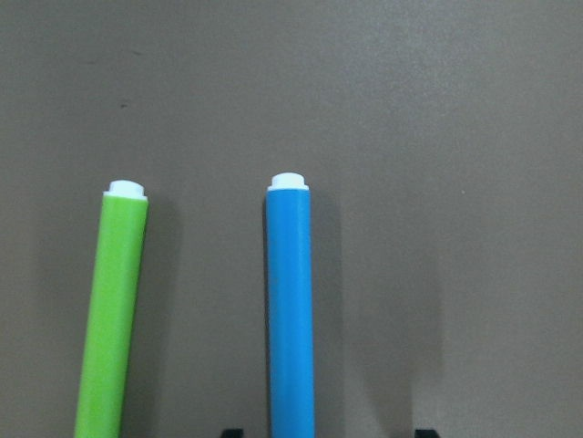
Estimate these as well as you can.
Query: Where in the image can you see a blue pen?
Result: (290, 310)
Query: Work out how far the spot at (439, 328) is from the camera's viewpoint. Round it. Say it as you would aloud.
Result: Sixteen centimetres.
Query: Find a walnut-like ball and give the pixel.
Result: Not in frame.
